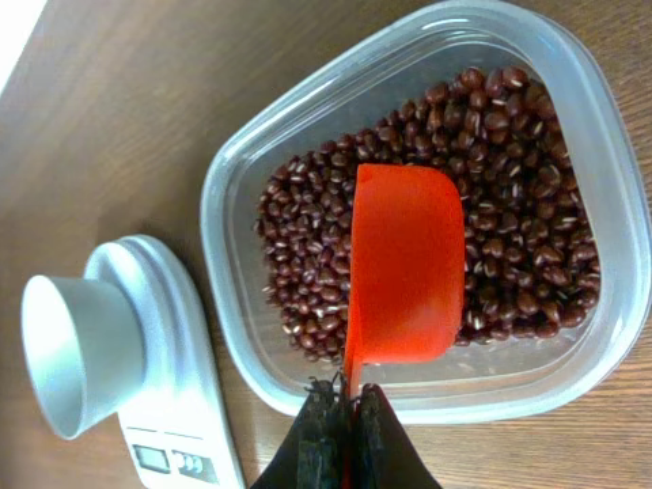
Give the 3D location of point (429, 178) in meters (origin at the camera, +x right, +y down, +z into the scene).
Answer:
(0.028, -0.017, 0.115)

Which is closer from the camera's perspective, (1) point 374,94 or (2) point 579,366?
(2) point 579,366

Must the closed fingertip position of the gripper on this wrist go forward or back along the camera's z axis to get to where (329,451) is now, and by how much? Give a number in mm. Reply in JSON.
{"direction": "back", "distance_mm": 30}

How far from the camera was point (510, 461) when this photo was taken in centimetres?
19.2

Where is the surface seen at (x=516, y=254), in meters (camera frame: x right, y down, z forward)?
(0.063, 0.003, 0.142)

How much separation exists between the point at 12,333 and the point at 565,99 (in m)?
0.869

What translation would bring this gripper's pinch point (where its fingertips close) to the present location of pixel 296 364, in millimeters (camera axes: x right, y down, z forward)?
(-19, 18, 100)

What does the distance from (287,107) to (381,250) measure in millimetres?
80

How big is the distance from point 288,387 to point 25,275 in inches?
25.21

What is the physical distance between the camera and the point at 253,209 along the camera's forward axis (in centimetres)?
20.5

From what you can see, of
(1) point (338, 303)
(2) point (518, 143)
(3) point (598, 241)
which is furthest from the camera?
(1) point (338, 303)

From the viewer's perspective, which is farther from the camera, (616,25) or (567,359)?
(616,25)

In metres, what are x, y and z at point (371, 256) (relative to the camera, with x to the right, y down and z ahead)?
(0.011, 0.003, 0.102)

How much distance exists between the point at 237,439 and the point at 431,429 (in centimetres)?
17.5

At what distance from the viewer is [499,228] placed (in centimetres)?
14.6

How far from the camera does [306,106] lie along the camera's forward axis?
156mm

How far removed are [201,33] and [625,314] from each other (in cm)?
31.7

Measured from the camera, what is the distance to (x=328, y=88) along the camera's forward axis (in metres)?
0.148

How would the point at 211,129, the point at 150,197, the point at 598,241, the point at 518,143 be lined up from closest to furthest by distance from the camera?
the point at 598,241
the point at 518,143
the point at 211,129
the point at 150,197

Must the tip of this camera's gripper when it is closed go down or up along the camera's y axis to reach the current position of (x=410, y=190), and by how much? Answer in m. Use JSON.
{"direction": "up", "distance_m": 0.048}

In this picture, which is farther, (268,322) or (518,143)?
(268,322)

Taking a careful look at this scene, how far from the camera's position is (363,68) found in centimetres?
13.6

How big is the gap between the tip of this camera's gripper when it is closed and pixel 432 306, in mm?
29

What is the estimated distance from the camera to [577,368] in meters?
0.104

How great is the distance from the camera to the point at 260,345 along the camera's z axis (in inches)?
7.67

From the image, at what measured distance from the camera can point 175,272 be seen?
334mm

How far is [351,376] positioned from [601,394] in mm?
128
